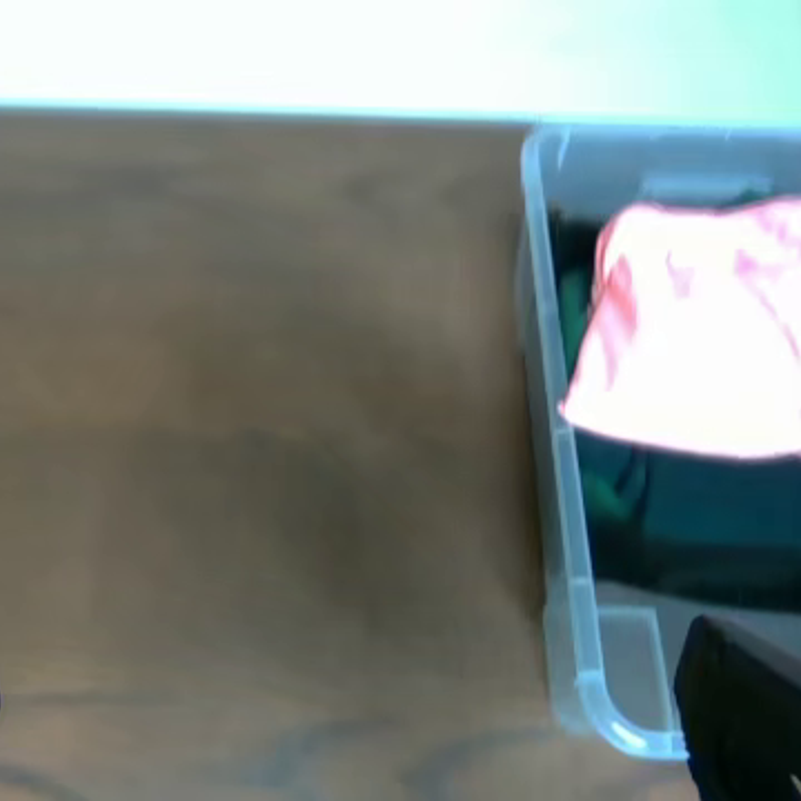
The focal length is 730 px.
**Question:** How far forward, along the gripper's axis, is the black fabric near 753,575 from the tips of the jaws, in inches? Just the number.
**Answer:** 9.4

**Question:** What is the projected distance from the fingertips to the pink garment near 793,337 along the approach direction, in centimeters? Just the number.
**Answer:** 24.9

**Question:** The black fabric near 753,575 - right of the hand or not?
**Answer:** Yes.

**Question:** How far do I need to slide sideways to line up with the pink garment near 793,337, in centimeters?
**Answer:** 22.6 to the right

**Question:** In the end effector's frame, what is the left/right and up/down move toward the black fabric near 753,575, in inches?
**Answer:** 9.3 to the right, then 7.2 down

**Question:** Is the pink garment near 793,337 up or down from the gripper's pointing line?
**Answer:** down

